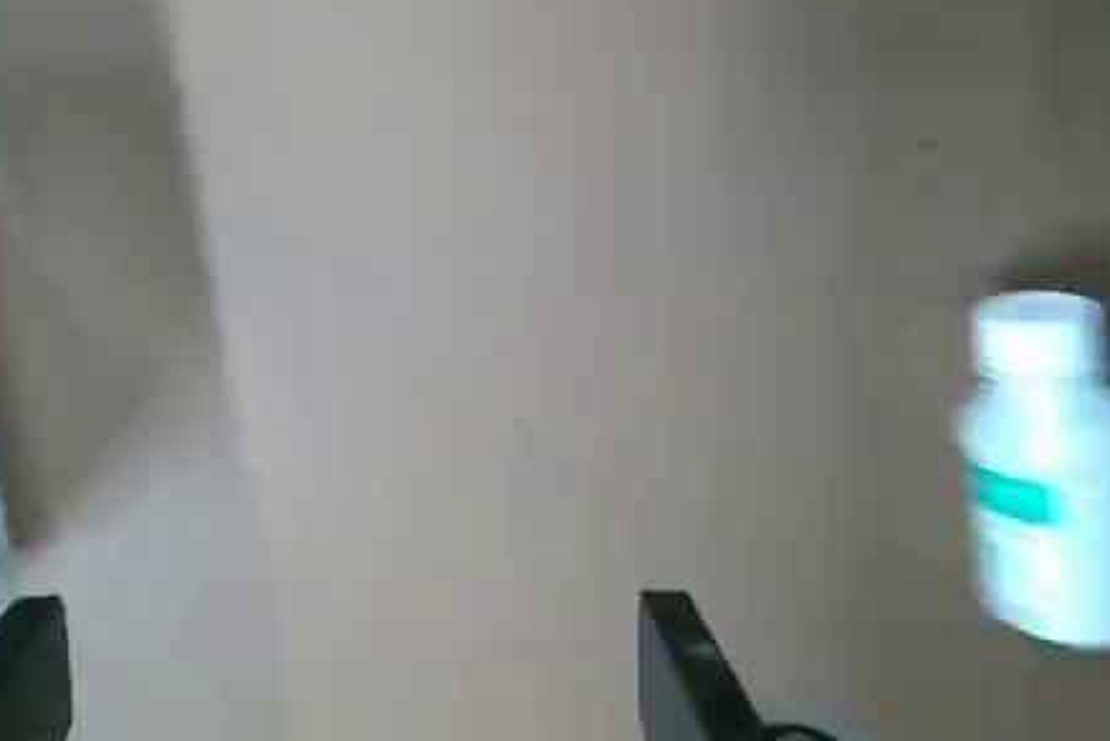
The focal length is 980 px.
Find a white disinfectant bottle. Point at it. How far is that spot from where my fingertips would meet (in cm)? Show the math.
Where the fingertips would meet: at (361, 603), depth ≈ 15.6 cm
White disinfectant bottle: at (1073, 565), depth ≈ 28.4 cm
Ahead = object depth - fingertip depth = 28.4 - 15.6 = 12.8 cm
Right of the fingertips ≈ 20.1 cm
Down from the fingertips ≈ 3.5 cm
Straight-line distance = sqrt(ahead^2 + right^2 + down^2) = sqrt(12.8^2 + 20.1^2 + 3.5^2) = 24.1 cm
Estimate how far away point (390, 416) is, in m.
0.344
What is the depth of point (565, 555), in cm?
34.8
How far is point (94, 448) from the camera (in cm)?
36.3
